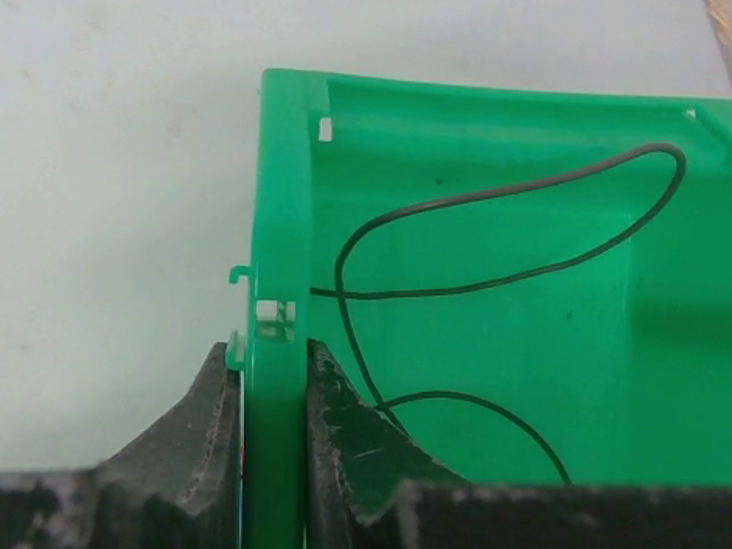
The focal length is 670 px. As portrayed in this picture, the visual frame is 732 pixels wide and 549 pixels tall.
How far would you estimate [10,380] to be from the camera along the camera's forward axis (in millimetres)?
206

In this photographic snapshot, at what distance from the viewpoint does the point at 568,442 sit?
22.5 centimetres

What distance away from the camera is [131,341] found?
0.222 meters

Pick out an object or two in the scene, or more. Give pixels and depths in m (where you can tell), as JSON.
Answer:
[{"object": "cables", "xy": [513, 193]}, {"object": "green bin", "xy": [482, 98], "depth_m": 0.188}]

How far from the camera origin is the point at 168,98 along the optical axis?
0.238 m

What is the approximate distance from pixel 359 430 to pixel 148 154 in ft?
0.561

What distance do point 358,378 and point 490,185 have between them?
7.2 cm

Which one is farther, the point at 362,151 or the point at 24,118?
the point at 24,118

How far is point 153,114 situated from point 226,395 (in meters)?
0.160

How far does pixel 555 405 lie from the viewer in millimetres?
225

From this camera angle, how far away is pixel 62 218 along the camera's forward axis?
21.9 centimetres

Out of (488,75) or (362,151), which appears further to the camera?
(488,75)

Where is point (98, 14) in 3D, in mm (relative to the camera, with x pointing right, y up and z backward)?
(-97, 95, -233)

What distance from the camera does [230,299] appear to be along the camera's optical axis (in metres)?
0.237

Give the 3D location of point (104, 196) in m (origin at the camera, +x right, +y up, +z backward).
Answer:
(-0.092, 0.027, -0.225)

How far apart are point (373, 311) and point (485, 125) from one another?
66mm

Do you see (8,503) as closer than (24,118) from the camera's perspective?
Yes

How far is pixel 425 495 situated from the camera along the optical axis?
0.040 meters
